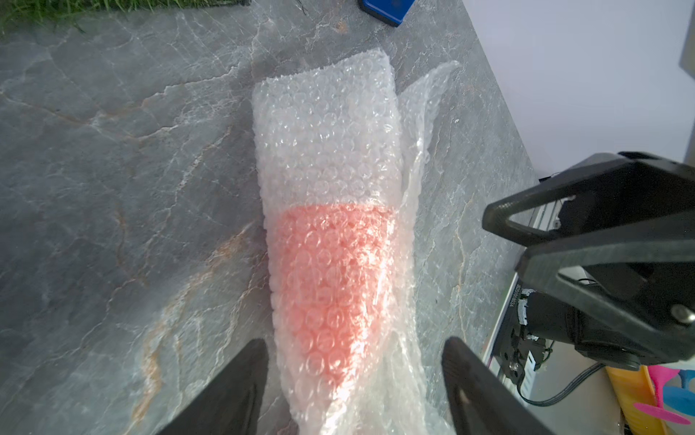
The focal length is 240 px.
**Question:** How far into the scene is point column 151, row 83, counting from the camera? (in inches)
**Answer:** about 6 inches

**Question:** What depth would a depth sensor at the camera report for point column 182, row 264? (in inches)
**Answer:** about 6 inches

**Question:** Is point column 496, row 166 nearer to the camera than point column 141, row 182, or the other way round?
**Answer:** point column 141, row 182

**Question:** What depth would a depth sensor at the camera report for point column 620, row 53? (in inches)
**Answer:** about 15 inches

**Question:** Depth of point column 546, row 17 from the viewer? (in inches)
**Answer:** about 15 inches

